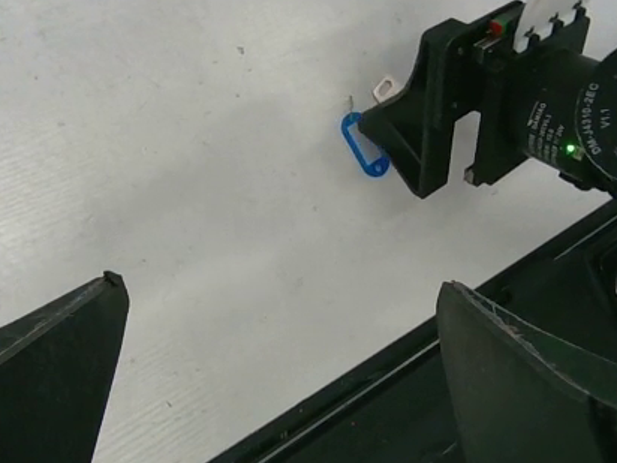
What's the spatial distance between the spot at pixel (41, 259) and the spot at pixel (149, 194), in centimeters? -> It comes to 7.0 cm.
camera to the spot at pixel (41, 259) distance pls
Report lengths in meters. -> 0.317 m from the camera.
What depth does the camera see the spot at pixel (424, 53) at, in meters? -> Depth: 0.289 m.
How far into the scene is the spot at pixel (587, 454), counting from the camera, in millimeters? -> It's roughly 72 mm from the lens.
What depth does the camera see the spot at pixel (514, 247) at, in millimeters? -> The depth is 465 mm.
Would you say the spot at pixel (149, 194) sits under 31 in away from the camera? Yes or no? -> Yes
